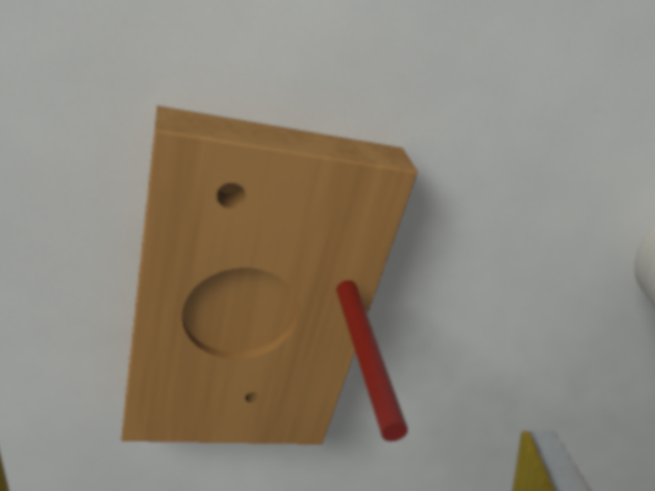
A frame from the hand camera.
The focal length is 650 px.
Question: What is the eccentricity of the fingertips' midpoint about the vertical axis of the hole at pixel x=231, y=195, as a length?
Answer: about 0.5 cm

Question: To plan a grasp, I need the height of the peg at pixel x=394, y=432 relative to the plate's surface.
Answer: about 5.3 cm

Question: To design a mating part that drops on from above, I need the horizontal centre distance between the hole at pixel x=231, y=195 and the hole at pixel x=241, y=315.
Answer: about 3.8 cm

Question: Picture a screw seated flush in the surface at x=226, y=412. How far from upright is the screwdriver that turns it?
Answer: about 0°

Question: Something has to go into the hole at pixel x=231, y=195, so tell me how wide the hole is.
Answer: about 0.7 cm

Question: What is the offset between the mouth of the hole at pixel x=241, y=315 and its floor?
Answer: about 0.3 cm

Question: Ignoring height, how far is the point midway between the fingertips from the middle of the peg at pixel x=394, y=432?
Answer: about 4.1 cm

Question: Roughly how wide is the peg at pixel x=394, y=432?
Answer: about 0.6 cm

